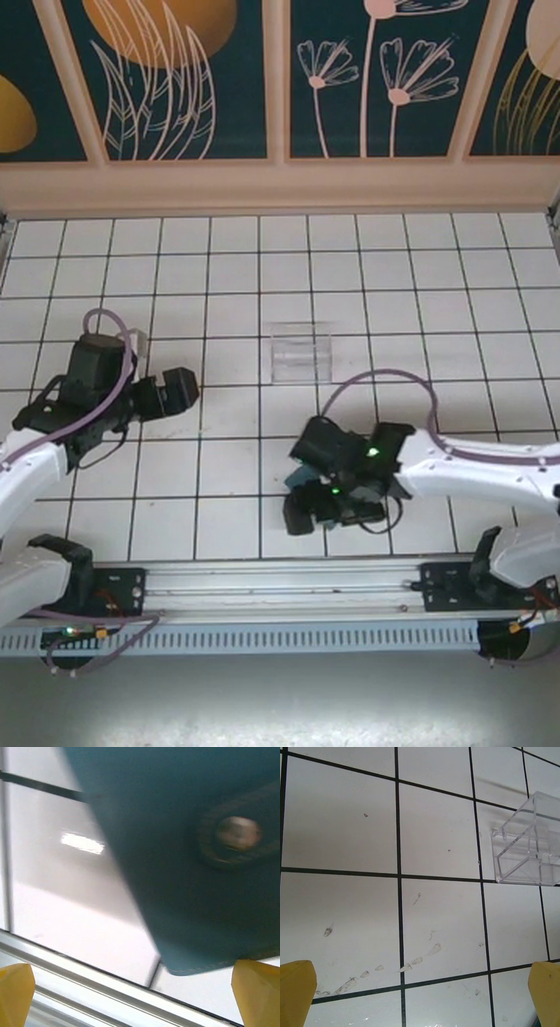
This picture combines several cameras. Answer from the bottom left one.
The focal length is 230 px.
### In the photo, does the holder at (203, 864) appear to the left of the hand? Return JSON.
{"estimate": false}

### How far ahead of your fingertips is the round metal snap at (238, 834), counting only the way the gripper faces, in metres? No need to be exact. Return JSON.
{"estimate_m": 0.02}

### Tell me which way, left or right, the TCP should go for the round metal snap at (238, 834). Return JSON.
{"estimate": "right"}

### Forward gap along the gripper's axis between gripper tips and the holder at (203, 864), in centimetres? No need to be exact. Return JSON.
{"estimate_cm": 2}

